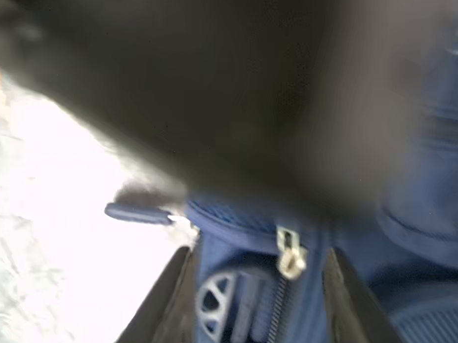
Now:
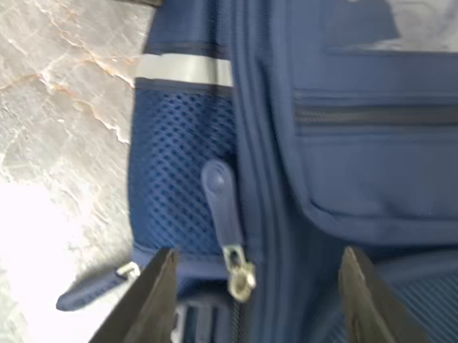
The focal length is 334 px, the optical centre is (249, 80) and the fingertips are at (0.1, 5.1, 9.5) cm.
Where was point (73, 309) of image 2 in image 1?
[119, 219]
